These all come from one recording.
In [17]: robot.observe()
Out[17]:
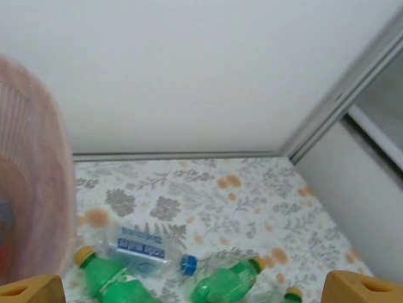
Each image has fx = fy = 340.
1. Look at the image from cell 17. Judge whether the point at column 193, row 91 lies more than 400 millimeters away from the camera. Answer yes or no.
yes
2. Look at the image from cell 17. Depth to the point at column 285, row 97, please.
Roughly 889 millimeters.
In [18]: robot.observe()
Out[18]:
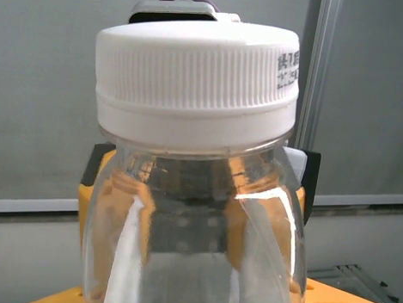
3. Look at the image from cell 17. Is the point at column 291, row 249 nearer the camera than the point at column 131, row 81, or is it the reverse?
The point at column 131, row 81, I think.
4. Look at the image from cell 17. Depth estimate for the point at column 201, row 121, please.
It's roughly 804 millimeters from the lens.
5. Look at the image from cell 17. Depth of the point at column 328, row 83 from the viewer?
I'd estimate 931 millimeters.
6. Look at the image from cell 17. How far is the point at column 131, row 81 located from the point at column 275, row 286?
roughly 477 millimeters
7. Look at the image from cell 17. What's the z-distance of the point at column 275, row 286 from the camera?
Close to 650 millimeters.
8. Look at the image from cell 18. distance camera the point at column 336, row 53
It's about 809 millimeters away.
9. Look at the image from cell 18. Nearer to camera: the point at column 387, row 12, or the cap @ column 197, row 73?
The cap @ column 197, row 73, by the look of it.
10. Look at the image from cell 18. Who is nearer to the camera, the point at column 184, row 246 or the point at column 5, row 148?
The point at column 184, row 246, it seems.
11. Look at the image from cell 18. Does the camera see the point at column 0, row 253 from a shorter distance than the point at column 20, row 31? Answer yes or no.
no
